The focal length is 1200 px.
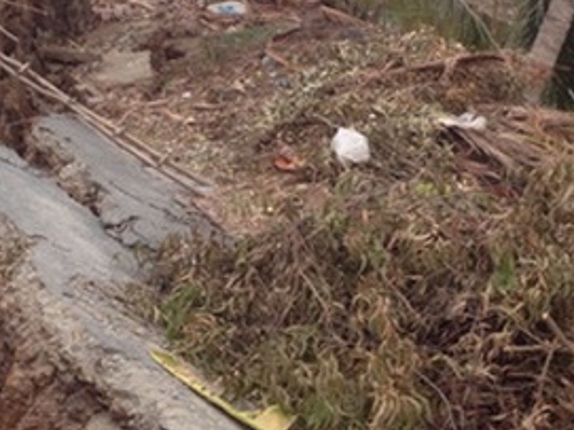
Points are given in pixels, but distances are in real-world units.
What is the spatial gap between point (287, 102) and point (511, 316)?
4.58m

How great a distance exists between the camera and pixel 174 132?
1072 cm

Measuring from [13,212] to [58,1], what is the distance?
7663 millimetres

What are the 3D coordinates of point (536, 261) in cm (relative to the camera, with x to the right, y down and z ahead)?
(137, 25, 655)

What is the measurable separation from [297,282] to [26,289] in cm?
156

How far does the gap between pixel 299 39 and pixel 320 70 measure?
152 centimetres

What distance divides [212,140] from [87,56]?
2.94 m

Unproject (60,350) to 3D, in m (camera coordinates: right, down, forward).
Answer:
(-0.99, 0.59, 5.27)

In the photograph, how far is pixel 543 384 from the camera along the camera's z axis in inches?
244

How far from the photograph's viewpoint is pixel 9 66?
9.42 meters

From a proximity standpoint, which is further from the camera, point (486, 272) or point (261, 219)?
point (261, 219)

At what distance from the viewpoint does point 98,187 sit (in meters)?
8.28

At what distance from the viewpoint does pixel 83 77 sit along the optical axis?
12.2 m

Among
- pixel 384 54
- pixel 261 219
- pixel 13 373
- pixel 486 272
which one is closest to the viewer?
pixel 13 373

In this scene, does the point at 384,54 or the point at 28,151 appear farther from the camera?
the point at 384,54

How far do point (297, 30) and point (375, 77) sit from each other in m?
2.50

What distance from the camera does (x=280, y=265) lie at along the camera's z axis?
672cm

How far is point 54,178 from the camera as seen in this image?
8.28 m

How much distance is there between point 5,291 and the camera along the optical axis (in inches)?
226

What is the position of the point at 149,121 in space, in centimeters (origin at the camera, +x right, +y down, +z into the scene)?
(-126, -86, 1097)

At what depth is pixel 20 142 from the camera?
9.48 meters

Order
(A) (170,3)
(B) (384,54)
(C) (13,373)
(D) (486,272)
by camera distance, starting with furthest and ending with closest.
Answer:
1. (A) (170,3)
2. (B) (384,54)
3. (D) (486,272)
4. (C) (13,373)

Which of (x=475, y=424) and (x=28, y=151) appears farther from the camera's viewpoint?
(x=28, y=151)
